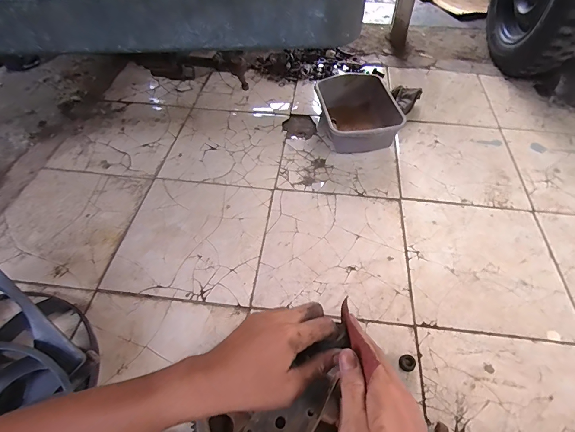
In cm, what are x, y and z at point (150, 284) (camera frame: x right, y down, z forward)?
(-35.0, 17.6, 84.0)

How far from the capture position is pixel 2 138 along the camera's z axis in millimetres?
1104

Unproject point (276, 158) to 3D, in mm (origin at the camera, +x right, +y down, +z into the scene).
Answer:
(-38, -203, 1151)

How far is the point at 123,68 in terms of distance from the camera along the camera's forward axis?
137.0 cm

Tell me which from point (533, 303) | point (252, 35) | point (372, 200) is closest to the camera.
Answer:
point (252, 35)

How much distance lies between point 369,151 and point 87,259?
932 mm

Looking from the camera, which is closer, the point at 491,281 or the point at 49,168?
the point at 491,281

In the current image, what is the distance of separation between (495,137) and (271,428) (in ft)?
3.929

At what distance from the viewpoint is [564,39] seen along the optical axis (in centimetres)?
112.2

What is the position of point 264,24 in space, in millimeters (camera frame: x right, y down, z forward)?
(-42, -344, 582)

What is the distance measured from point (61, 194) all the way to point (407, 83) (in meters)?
1.395

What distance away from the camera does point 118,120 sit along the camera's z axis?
1233mm

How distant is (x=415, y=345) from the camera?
2.483 feet

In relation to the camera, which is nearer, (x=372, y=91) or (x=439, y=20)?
(x=372, y=91)

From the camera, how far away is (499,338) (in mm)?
763

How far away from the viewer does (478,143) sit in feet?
3.858

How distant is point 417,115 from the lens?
1.286 m

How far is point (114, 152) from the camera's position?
1135 mm

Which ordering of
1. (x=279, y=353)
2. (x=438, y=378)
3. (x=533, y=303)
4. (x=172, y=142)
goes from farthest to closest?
1. (x=172, y=142)
2. (x=533, y=303)
3. (x=438, y=378)
4. (x=279, y=353)

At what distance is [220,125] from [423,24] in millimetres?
1299

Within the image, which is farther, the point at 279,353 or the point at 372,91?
the point at 372,91

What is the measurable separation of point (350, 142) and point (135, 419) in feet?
3.383

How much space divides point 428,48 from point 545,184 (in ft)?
3.038
